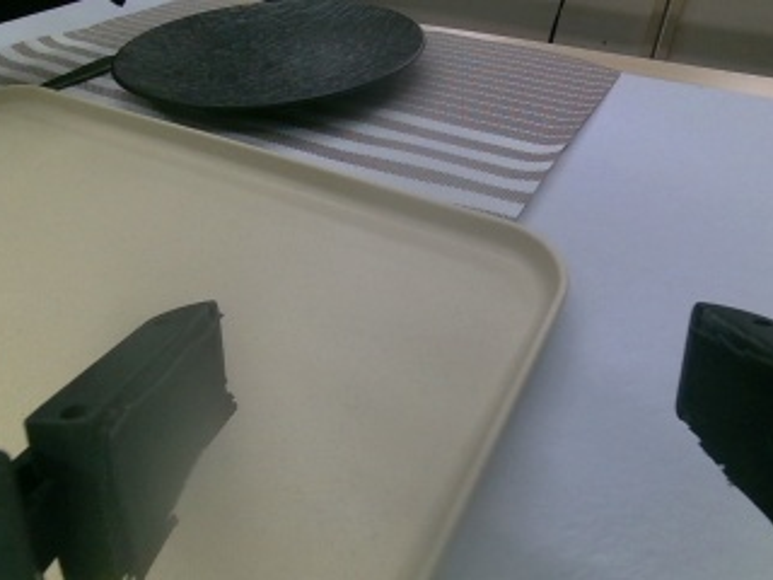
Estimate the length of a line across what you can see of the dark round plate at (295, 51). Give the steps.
Physical span ≈ 19.8 cm
Edges: (114, 74), (421, 35)
Span in the image = √((421 - 114)² + (74 - 35)²) = 309 px
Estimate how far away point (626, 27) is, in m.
1.180
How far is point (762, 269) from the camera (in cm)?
20.8
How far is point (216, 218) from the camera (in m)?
0.236
